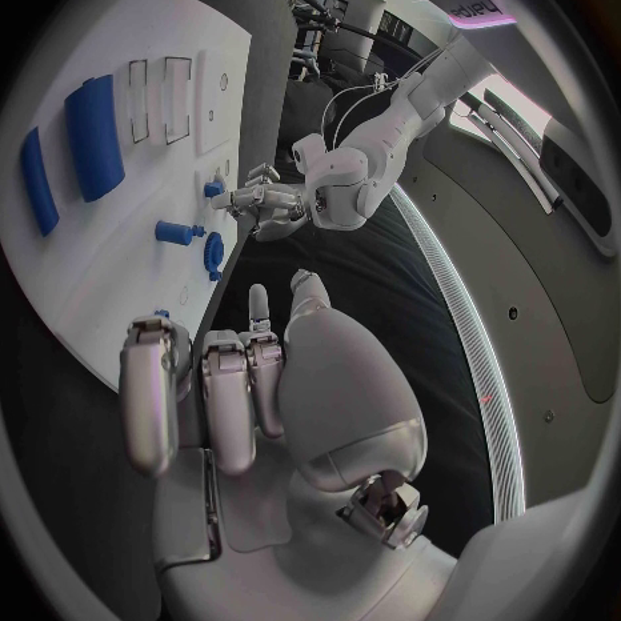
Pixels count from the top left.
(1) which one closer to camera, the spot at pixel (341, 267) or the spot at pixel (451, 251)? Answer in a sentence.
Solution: The spot at pixel (341, 267) and the spot at pixel (451, 251) differ in depth, and the closer of them is the spot at pixel (341, 267).
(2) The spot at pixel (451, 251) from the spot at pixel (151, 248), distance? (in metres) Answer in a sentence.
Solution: The distance of the spot at pixel (451, 251) from the spot at pixel (151, 248) is about 2.08 m.
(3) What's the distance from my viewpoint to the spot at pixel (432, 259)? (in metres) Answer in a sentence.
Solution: From the viewpoint of this photo, the spot at pixel (432, 259) is 1.62 m away.
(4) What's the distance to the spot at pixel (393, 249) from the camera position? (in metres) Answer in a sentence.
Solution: Seen from the camera, the spot at pixel (393, 249) lies at a depth of 1.54 m.
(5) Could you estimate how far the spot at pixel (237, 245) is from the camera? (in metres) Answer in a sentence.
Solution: The estimated depth of the spot at pixel (237, 245) from the camera is 0.48 m.
